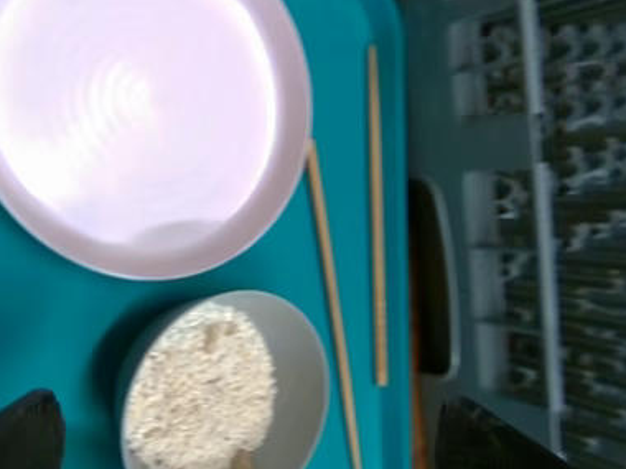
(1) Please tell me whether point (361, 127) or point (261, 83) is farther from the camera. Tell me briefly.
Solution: Measured from the camera, the farther of point (361, 127) and point (261, 83) is point (361, 127).
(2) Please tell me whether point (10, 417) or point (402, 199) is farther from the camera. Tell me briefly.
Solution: Measured from the camera, the farther of point (10, 417) and point (402, 199) is point (402, 199).
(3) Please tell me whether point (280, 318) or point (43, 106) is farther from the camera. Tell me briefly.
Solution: Measured from the camera, the farther of point (280, 318) and point (43, 106) is point (280, 318).
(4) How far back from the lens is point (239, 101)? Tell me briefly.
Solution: Relative to the camera, point (239, 101) sits at a depth of 0.304 m.
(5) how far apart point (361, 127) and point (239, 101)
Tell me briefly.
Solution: The 3D distance between point (361, 127) and point (239, 101) comes to 0.101 m.
